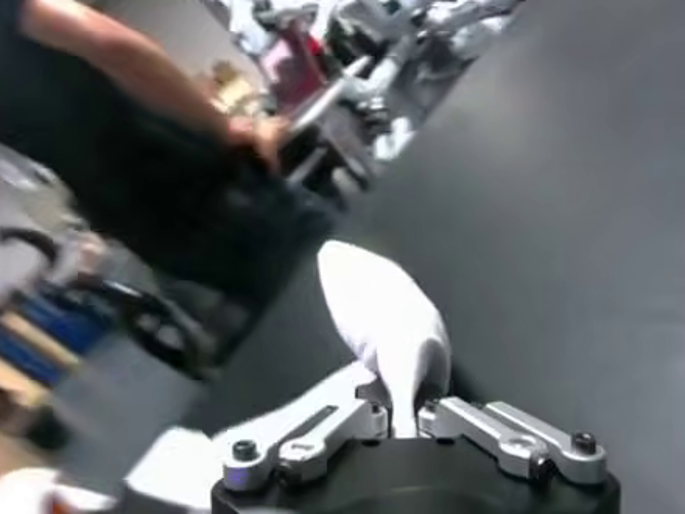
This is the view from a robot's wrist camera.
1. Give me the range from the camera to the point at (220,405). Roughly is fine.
around 46 cm
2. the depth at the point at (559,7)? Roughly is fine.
around 61 cm
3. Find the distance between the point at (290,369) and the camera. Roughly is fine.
around 42 cm
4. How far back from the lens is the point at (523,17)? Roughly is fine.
around 68 cm
